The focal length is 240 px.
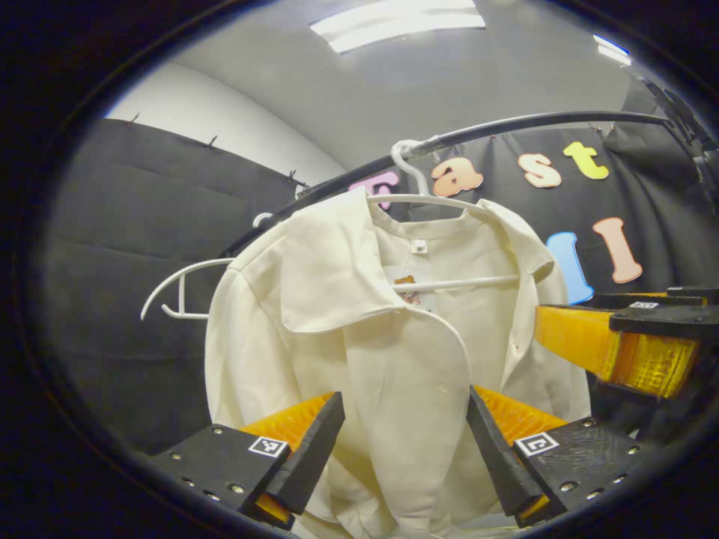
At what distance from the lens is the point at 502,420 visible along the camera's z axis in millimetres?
81

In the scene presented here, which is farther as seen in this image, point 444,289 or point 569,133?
point 569,133

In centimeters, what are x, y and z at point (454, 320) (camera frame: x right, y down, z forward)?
(8.4, 5.2, 19.6)

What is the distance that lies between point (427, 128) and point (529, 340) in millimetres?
2608

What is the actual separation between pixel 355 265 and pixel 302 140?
8.004 feet

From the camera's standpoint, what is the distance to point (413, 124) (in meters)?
1.982

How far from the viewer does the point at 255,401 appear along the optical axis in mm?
124

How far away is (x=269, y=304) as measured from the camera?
0.175m

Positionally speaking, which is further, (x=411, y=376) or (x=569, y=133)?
(x=569, y=133)

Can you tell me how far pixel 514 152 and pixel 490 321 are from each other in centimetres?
106.8

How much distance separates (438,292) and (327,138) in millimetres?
2575

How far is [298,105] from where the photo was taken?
167.3 cm

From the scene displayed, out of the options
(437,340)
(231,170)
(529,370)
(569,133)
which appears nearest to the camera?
(437,340)

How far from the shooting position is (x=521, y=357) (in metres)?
0.149

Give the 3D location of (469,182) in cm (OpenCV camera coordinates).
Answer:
(47.4, -44.9, 92.1)

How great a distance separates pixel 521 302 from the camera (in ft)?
0.552

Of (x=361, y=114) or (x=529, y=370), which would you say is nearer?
(x=529, y=370)

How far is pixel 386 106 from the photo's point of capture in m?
1.759

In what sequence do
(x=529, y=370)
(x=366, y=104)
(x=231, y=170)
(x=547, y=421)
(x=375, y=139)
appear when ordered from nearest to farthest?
1. (x=547, y=421)
2. (x=529, y=370)
3. (x=231, y=170)
4. (x=366, y=104)
5. (x=375, y=139)

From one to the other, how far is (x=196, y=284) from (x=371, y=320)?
870 millimetres

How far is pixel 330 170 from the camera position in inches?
93.54

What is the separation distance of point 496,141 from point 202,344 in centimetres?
158.2

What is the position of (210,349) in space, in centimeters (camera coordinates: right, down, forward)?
(-12.0, 6.9, 15.2)
